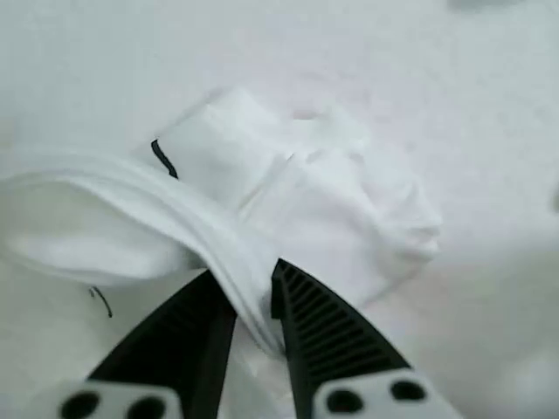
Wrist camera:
<question>quick q: the spot at (514, 377) farther from cam than the spot at (282, 17)?
[A] No
[B] Yes</question>
<answer>[B] Yes</answer>
<question>The spot at (94, 23) is how far from the spot at (369, 153)?
[A] 145 millimeters
[B] 217 millimeters
[C] 64 millimeters
[D] 96 millimeters</question>
<answer>[A] 145 millimeters</answer>
<question>depth of the spot at (439, 122)
[A] 192 millimeters
[B] 67 millimeters
[C] 114 millimeters
[D] 324 millimeters</question>
<answer>[A] 192 millimeters</answer>
<question>Tell me how far it is between the spot at (415, 286) and the spot at (435, 301). Roughly is fine.</question>
<answer>13 millimeters.</answer>
<question>Give the depth of the spot at (369, 153) relative to the camera.
[A] 101 millimeters
[B] 53 millimeters
[C] 377 millimeters
[D] 196 millimeters</question>
<answer>[D] 196 millimeters</answer>
<question>What's the depth to the spot at (94, 23)?
[A] 188 millimeters
[B] 709 millimeters
[C] 455 millimeters
[D] 293 millimeters</question>
<answer>[A] 188 millimeters</answer>
<question>Along the viewing direction, how far away is the spot at (415, 286)?
[A] 97 millimeters
[B] 208 millimeters</question>
<answer>[B] 208 millimeters</answer>
